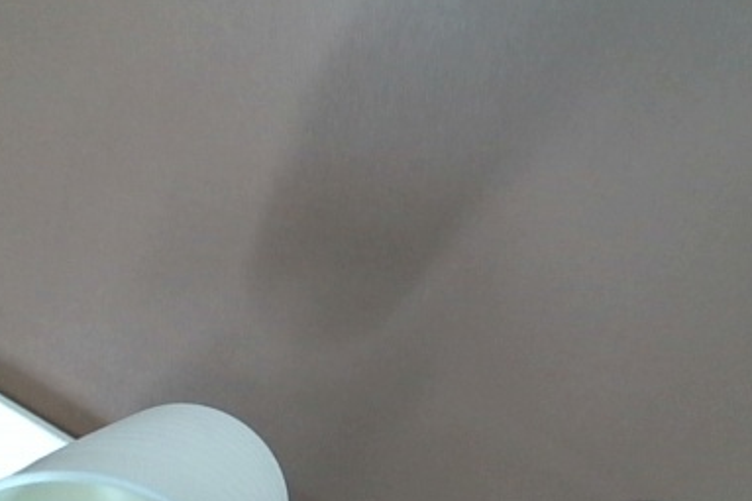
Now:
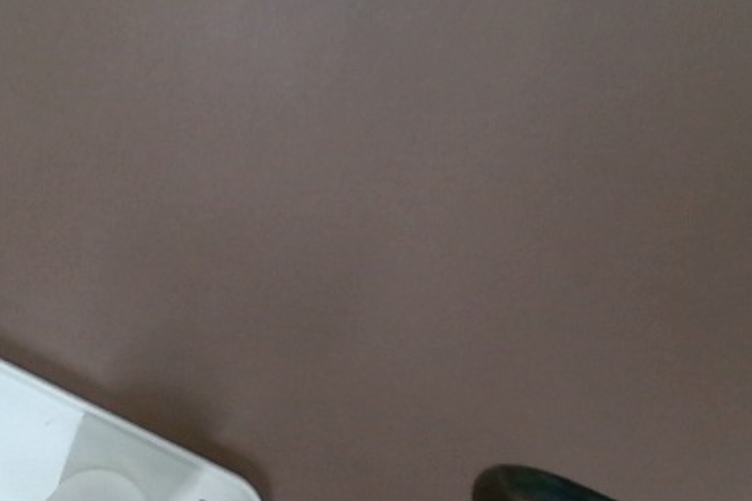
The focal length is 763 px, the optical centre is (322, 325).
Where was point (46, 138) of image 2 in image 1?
[86, 97]
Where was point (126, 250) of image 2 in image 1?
[188, 264]
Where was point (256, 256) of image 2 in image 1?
[373, 287]
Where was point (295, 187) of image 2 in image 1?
[440, 190]
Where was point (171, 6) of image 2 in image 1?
out of view
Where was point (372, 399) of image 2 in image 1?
out of view
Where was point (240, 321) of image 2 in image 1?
[342, 377]
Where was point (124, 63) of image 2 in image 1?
out of view
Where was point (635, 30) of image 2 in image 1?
out of view
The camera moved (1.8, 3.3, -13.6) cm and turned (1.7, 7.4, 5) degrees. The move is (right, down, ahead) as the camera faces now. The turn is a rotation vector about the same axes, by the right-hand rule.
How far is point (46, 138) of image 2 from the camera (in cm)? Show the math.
Same point in image 1: (86, 97)
Lens distortion: small
With the camera's turn undone = (86, 97) rotated by (-1.7, -7.4, -5) degrees = (-44, 137)
Shift in x = -44 - 46 = -90 px
Pixels from centre = -44 - 322 = -366 px
Depth = (focal length × move right - pixels from centre × move ahead) / shift = (763 × 1.8 - (-366) × (-13.6)) / (-90) = (1373.4 - 4977.6) / (-90) = -3604.2 / (-90) = 40.0 cm
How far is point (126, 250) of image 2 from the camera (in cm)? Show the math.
Same point in image 1: (188, 264)
Lens distortion: small
With the camera's turn undone = (188, 264) rotated by (-1.7, -7.4, -5) degrees = (80, 302)
Shift in y = 302 - 250 = 52 px
Pixels from centre = 302 - 325 = -23 px
Depth = (focal length × move down - pixels from centre × move ahead) / shift = (763 × 3.3 - (-23) × (-13.6)) / 52 = (2517.9 - 312.8) / 52 = 2205.1 / 52 = 42.4 cm
